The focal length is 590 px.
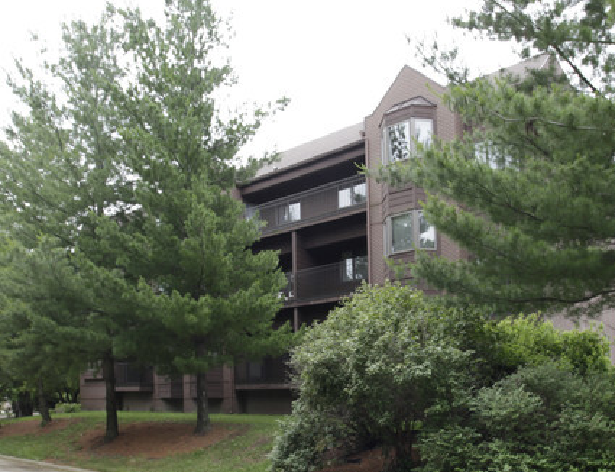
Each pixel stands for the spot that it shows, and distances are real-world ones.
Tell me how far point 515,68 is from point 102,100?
12.6 metres

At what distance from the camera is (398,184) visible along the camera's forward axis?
1067 cm

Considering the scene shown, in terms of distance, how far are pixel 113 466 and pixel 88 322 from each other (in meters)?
4.08

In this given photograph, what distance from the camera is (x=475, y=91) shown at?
756 centimetres

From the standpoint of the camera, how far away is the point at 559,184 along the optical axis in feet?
25.7

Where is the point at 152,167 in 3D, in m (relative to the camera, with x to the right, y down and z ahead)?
(-4.12, -1.84, 16.52)

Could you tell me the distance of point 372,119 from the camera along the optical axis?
2204 cm

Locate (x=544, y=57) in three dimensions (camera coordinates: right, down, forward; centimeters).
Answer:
(438, -330, 1069)

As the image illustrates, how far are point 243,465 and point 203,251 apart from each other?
212 inches

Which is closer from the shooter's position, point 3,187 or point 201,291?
point 201,291

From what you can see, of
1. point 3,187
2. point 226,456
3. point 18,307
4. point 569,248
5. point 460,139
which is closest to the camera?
point 569,248

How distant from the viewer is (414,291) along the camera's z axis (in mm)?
11162

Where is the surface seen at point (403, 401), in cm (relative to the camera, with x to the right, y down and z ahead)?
(153, 266, 935)

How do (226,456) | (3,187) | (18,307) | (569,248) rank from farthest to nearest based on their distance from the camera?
(3,187), (18,307), (226,456), (569,248)

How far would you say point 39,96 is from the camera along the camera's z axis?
66.7 feet

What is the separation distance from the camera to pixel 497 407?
7.83 meters

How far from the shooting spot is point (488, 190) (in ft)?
26.3

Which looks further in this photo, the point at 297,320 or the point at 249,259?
the point at 297,320

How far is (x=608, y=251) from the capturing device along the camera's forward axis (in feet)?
26.5

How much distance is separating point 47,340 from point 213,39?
10.2m

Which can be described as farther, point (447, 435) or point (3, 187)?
point (3, 187)

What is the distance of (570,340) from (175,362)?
9.83m

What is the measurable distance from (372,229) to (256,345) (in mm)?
7050
